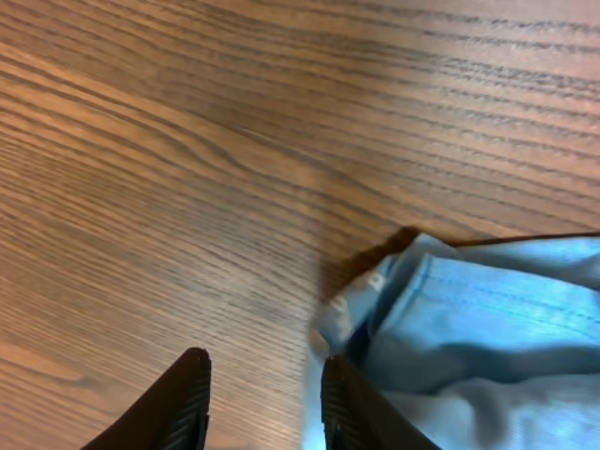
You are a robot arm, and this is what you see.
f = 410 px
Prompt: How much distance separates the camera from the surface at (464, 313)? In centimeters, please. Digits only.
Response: 17.2

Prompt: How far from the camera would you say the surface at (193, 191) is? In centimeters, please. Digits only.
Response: 17.3

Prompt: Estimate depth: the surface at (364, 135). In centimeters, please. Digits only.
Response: 15.7

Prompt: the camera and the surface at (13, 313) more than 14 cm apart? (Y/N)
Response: Y

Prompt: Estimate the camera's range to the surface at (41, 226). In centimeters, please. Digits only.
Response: 18.9

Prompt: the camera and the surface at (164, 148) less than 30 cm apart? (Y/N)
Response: Y

